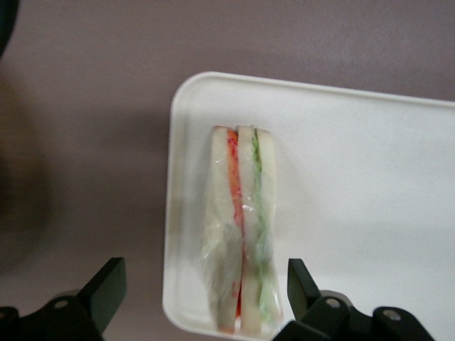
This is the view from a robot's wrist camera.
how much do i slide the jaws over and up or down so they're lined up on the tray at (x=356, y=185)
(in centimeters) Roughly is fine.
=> right 12 cm, up 3 cm
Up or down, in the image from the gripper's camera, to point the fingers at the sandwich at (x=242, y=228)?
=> up
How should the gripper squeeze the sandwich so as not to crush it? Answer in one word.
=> Gently
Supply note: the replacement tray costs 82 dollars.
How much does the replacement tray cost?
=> The replacement tray costs 82 dollars.
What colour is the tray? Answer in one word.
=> White
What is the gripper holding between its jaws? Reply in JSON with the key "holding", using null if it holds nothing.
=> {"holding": null}
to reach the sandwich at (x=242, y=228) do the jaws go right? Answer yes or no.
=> yes
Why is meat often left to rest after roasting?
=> Resting helps the meat keep more of its juices when it is cut.
